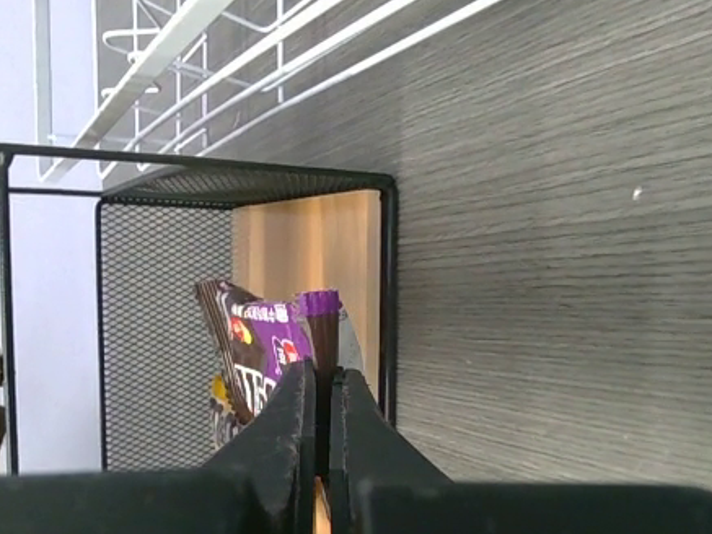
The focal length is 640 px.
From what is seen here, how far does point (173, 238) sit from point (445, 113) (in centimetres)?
35.0

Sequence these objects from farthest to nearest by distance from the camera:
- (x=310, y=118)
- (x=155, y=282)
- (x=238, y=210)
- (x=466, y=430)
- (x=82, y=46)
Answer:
(x=82, y=46) > (x=155, y=282) > (x=238, y=210) > (x=310, y=118) > (x=466, y=430)

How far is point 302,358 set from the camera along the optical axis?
148mm

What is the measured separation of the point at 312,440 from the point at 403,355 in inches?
7.49

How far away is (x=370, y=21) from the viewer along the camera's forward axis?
290 mm

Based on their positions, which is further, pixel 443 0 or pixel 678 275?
pixel 443 0

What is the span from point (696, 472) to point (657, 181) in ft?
0.27

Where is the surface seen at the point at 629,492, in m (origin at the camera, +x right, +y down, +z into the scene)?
(0.015, 0.012, 0.034)

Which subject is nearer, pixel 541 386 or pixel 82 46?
pixel 541 386

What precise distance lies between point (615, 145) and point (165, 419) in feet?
1.63

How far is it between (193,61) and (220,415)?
28.9 centimetres

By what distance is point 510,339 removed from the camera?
0.23m

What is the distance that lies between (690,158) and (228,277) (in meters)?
0.33

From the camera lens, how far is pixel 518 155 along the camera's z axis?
0.746 ft

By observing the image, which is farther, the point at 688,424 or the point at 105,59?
the point at 105,59

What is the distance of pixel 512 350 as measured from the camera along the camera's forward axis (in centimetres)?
22.9

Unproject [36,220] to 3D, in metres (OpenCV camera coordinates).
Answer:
(-0.405, -0.059, 0.800)

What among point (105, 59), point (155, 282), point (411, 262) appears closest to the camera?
point (411, 262)

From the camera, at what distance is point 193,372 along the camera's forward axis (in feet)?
1.70

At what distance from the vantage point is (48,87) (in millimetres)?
431

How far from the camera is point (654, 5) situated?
0.19 metres

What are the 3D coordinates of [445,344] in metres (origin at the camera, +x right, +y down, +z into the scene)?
(0.036, 0.032, 0.258)

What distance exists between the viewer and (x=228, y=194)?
13.47 inches
